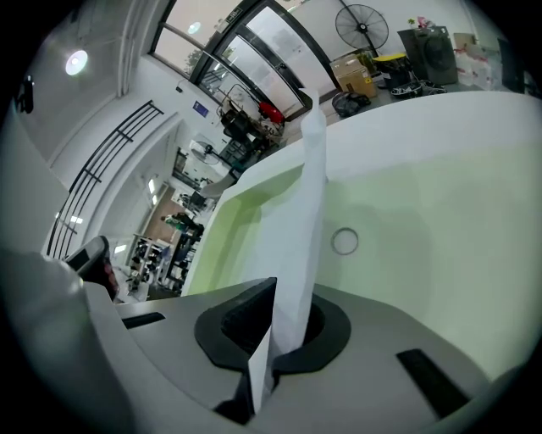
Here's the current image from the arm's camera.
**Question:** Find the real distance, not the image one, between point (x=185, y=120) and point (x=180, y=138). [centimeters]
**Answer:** Around 83.9 centimeters, point to point.

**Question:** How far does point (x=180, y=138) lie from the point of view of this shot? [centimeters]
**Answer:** Around 326.3 centimeters.

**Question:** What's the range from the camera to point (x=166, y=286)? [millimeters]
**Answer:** Point (x=166, y=286) sits about 2250 millimeters away.

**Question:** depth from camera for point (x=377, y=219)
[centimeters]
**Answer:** Depth: 10.4 centimeters.

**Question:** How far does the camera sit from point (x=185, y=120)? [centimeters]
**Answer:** Close to 268.7 centimeters.

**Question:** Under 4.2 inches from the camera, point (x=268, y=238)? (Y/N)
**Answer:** N

